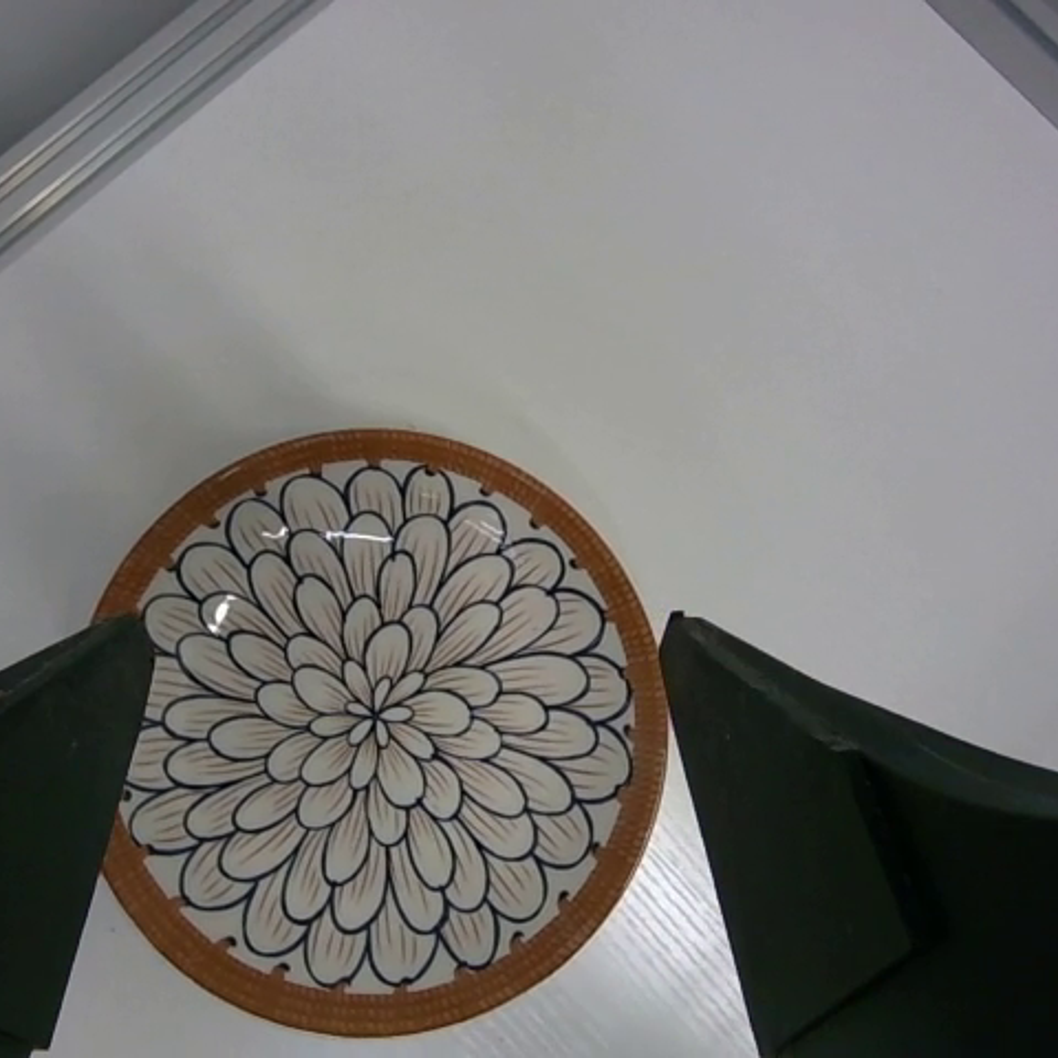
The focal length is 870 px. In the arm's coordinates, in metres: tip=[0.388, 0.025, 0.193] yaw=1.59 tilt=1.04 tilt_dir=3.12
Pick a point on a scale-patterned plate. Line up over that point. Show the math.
Scale-patterned plate: at (395, 787)
Where the gripper would land: (384, 656)
Offset right in the picture: about 0.004 m
Offset up in the picture: about -0.048 m
Picture right, in the arm's axes = (cos(yaw), sin(yaw)) = (cos(1.59), sin(1.59)) = (-0.019, 1.000)
Picture up, in the arm's axes = (-sin(yaw), cos(yaw)) = (-1.000, -0.019)
Move = offset right * picture right + offset up * picture up = 0.004 * (-0.019, 1.000) + (-0.048) * (-1.000, -0.019) = (0.048, 0.005) m
Goal = tip + move = (0.388, 0.025) + (0.048, 0.005) = (0.436, 0.030) m
Distance to move = sqrt(0.048^2 + 0.005^2) = 0.048 m
Lined up to begin with (within 0.02 m)? 0.048 >= 0.02, so no
